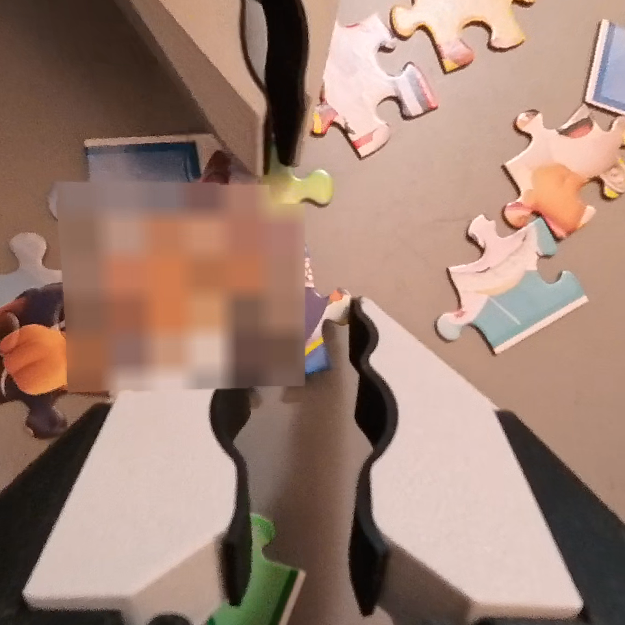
For this image, determine the depth of the spot at x=197, y=543.
Answer:
67 mm
Along the viewing direction, how far away is the spot at x=89, y=525?
Answer:
69 mm
Is the spot at x=559, y=402 more remote from the camera than the spot at x=436, y=425? Return a boolean.
Answer:
true
I'm trying to figure out if the spot at x=293, y=44 or the spot at x=345, y=63 is closer to the camera. Which?
Answer:
the spot at x=293, y=44
What's the range from the camera to the spot at x=0, y=201?
Answer:
158 mm
How far does the spot at x=293, y=44 sit from the spot at x=0, y=201?
Answer:
97 mm
Q: distance between the spot at x=436, y=425 and the spot at x=559, y=402?
Answer:
106 mm
